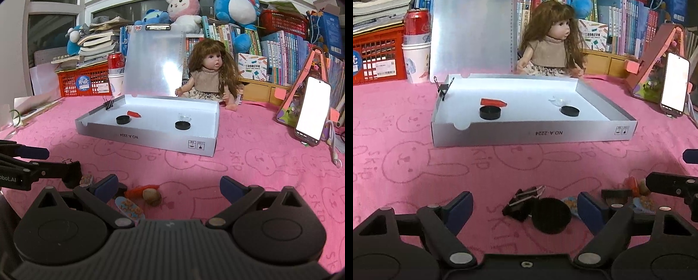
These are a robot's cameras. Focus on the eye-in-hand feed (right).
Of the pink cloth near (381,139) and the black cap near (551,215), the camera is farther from the pink cloth.
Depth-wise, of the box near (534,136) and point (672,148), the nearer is the box near (534,136).
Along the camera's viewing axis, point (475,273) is 53 mm out.
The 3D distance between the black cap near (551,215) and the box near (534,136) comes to 123 mm.
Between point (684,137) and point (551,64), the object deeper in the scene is point (551,64).
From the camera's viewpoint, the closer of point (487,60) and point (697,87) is point (487,60).
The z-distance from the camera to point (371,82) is 478 mm.
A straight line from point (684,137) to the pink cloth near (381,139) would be 560 mm long.
